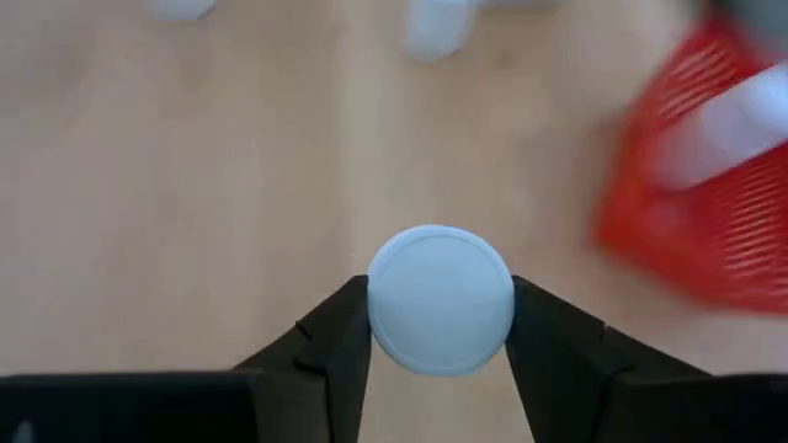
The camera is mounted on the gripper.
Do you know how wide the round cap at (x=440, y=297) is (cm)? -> Roughly 3.4 centimetres.
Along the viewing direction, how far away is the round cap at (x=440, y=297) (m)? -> Roughly 0.088 metres.
